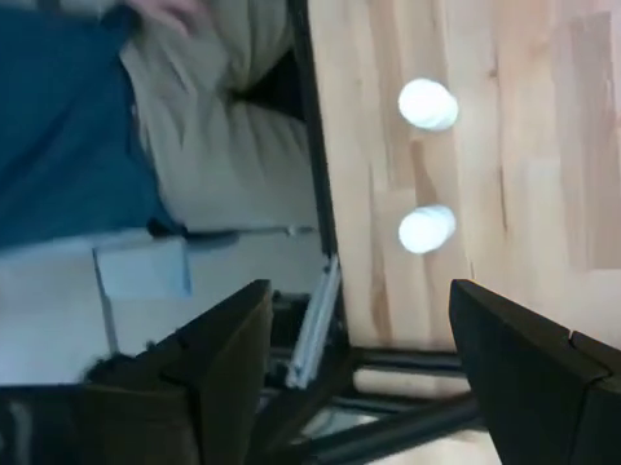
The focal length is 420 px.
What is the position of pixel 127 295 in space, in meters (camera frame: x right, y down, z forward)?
(-0.359, 0.123, 0.842)

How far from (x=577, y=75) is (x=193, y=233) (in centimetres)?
64.2

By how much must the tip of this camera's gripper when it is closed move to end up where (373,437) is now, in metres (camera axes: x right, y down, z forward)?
(0.034, 0.142, 0.217)

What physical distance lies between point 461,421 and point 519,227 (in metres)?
0.184

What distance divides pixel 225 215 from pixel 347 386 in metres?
0.371

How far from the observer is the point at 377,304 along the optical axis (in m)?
0.472

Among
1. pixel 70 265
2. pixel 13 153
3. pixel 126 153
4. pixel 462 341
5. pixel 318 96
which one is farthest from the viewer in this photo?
pixel 70 265

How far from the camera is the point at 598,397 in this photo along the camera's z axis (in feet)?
0.173

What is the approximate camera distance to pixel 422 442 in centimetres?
34.6

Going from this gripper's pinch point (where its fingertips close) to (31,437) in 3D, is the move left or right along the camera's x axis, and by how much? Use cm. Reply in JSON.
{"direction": "left", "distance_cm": 3.9}

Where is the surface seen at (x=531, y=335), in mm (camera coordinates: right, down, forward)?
(38, 18, 71)

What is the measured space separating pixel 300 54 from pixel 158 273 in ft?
1.609

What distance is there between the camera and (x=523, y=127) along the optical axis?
0.375m

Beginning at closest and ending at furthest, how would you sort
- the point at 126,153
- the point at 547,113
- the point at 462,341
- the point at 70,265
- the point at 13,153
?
the point at 462,341
the point at 547,113
the point at 13,153
the point at 126,153
the point at 70,265

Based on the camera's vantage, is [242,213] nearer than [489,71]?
No

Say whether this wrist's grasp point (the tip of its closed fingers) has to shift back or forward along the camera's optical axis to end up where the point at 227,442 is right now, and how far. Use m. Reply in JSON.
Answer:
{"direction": "back", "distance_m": 0.032}

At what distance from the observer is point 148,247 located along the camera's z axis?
2.565 ft

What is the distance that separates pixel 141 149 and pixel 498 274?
22.89 inches

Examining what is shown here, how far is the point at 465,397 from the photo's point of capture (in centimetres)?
36.9

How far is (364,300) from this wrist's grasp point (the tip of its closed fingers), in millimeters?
379

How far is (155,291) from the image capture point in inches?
31.48

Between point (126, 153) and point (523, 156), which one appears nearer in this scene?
point (523, 156)

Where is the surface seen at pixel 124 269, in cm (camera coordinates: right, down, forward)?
(-35.6, 7.1, 82.2)

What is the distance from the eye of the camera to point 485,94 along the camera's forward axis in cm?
38.6

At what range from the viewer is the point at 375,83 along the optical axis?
1.432 ft

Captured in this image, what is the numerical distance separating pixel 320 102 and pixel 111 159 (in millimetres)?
402
